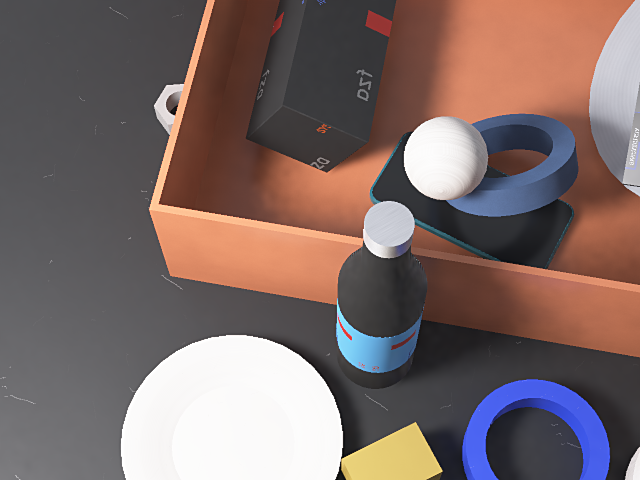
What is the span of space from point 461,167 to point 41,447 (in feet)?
1.23

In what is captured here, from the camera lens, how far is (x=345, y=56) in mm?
909

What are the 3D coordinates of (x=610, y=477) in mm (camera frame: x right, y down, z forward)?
(215, 176, 849)

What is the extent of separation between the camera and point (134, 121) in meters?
0.98

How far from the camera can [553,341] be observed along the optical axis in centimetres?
89.2

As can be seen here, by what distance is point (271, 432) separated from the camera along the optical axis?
86.1 cm

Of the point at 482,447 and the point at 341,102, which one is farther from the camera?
the point at 341,102

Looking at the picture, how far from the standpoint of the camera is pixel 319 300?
906 mm

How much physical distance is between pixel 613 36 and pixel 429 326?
1.017 feet

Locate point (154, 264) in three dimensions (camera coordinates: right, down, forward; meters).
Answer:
(-0.133, 0.020, 0.923)

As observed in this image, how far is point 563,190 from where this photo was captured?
34.29 inches

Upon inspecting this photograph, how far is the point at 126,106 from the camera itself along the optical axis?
0.98 meters

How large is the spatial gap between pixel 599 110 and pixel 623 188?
0.07 metres

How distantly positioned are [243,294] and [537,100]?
0.30 meters

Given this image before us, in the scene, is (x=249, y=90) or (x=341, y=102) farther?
(x=249, y=90)

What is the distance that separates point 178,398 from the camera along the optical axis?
0.87 meters

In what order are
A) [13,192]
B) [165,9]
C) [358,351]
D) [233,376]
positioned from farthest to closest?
1. [165,9]
2. [13,192]
3. [233,376]
4. [358,351]
